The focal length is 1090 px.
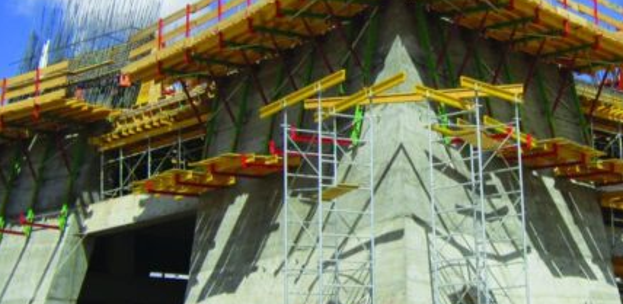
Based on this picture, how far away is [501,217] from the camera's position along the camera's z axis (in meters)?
24.6

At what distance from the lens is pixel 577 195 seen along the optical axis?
29.5 m

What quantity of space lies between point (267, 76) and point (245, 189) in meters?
3.43

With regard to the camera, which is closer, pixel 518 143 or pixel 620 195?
pixel 518 143

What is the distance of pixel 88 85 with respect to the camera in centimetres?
3973

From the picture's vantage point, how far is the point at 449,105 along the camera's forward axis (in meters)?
26.4

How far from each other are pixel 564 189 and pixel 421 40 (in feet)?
19.4

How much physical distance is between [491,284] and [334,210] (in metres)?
4.21

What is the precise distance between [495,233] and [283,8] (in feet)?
25.0

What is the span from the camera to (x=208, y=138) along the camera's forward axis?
31351 mm

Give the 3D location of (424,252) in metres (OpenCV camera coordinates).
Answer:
(2.53, 2.26, 24.41)

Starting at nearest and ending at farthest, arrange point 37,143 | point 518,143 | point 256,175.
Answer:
point 518,143 < point 256,175 < point 37,143

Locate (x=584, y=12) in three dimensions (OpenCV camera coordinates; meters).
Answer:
(7.37, -3.78, 28.80)

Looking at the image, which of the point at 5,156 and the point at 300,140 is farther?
the point at 5,156

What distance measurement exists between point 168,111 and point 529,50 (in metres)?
11.4

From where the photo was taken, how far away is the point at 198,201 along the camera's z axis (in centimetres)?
3096

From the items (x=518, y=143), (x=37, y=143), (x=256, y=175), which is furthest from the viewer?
(x=37, y=143)

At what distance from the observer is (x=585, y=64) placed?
3091 cm

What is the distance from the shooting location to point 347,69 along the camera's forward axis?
27907 mm

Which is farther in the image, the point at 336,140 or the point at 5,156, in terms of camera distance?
the point at 5,156

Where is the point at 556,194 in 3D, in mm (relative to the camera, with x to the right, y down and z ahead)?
(6558, 1141, 28730)

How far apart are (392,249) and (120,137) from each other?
13.3 m

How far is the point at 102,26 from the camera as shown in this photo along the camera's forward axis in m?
42.3
